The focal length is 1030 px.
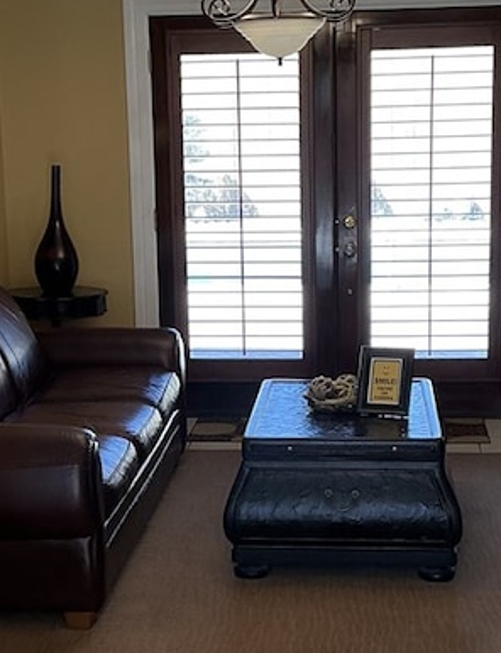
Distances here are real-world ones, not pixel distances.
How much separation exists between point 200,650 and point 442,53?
10.2 ft

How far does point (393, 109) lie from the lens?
4.97 meters

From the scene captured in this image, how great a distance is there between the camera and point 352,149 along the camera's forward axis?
16.6ft

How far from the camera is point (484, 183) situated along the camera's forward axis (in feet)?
16.4

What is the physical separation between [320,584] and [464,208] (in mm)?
2277

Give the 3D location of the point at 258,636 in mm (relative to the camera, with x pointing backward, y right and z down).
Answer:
(-3157, 26, 931)

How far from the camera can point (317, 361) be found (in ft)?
17.3

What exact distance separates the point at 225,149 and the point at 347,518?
7.64ft

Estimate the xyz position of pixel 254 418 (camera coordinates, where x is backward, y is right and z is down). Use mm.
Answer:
(-3703, 18, 326)

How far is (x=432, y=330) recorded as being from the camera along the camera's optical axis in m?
5.18

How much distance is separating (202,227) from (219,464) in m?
1.26

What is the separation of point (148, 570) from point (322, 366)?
192 cm

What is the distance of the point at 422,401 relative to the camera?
12.5 ft

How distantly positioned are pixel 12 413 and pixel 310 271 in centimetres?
174

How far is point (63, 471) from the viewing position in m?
3.09

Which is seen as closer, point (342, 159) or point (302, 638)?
point (302, 638)

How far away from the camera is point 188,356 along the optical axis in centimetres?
539

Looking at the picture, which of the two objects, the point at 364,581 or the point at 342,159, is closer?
the point at 364,581

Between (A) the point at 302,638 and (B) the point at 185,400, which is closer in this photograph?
(A) the point at 302,638

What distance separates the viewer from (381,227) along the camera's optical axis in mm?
5095

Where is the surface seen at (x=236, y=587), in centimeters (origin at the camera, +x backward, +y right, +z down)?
(-349, -4, 87)
